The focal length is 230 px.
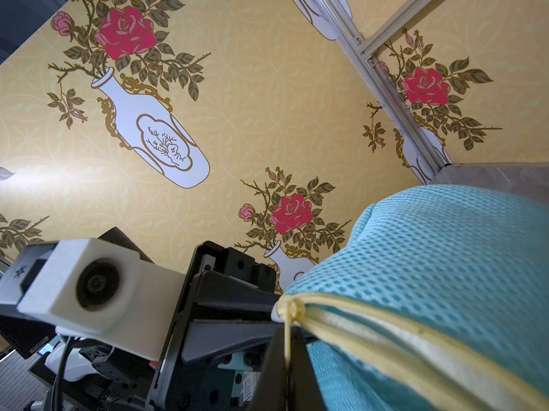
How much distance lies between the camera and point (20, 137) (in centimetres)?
55.3

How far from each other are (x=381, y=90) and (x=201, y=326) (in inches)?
29.12

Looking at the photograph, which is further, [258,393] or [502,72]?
[502,72]

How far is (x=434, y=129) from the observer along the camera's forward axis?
63.7cm

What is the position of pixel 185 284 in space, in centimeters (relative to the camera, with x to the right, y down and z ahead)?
(-6.4, 5.4, 17.0)

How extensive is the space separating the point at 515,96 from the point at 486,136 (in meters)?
0.11

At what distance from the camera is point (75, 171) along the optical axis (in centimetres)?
58.2

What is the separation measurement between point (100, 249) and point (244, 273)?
107 mm

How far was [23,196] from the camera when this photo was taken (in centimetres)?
57.0

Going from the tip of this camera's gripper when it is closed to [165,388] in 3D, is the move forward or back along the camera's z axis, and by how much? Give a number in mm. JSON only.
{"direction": "forward", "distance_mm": 33}

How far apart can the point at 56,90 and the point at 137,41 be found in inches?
8.34

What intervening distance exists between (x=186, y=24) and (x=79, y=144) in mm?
376

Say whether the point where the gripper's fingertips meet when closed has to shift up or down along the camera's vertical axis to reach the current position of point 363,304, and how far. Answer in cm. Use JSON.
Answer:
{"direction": "up", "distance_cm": 1.9}

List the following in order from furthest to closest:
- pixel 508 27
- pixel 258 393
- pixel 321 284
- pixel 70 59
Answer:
pixel 70 59
pixel 508 27
pixel 321 284
pixel 258 393

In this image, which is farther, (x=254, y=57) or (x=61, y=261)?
(x=254, y=57)

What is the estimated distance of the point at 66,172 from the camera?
57.9 centimetres

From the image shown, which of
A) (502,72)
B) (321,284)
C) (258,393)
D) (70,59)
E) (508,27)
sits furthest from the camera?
(70,59)

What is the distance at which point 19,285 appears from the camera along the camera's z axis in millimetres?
101

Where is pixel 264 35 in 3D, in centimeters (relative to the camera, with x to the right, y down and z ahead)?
(-2.5, -42.0, 61.7)

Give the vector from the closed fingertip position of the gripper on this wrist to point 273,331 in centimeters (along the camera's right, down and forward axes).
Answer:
(-0.5, 1.0, 2.4)

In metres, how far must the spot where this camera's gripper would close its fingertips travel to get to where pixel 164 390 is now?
0.09

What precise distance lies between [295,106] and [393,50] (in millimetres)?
273

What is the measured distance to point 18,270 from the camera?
0.350 ft

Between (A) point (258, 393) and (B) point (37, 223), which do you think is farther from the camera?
(B) point (37, 223)

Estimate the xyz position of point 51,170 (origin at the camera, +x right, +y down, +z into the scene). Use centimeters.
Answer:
(-52.9, -7.8, 57.3)

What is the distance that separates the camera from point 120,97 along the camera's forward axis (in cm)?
58.0

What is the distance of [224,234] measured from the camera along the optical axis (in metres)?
0.67
